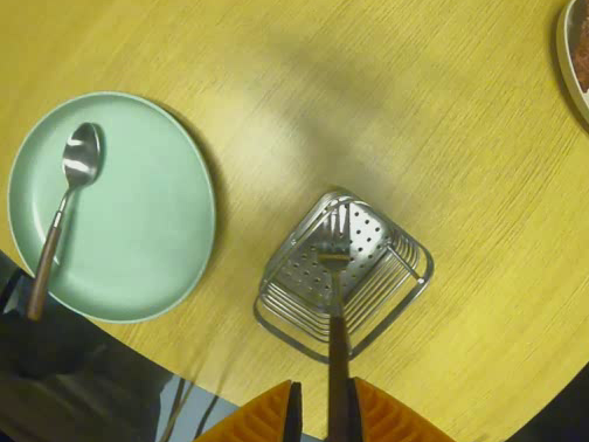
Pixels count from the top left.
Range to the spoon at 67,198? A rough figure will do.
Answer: 30 centimeters
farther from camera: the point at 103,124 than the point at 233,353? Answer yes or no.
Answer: no
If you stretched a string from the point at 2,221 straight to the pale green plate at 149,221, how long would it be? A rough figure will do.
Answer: 20 centimeters
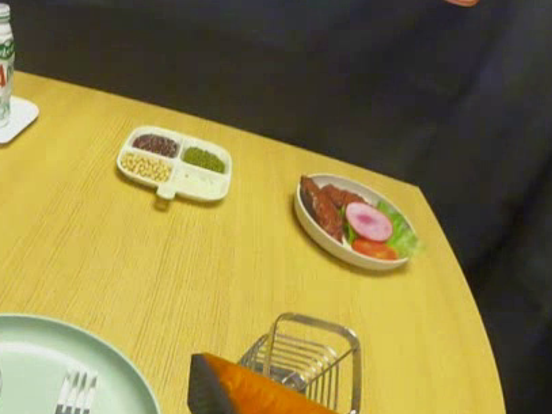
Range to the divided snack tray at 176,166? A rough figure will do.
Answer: 60 centimeters
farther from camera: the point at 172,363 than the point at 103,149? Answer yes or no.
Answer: no
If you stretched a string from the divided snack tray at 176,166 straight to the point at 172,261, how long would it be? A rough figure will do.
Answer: 19 centimeters
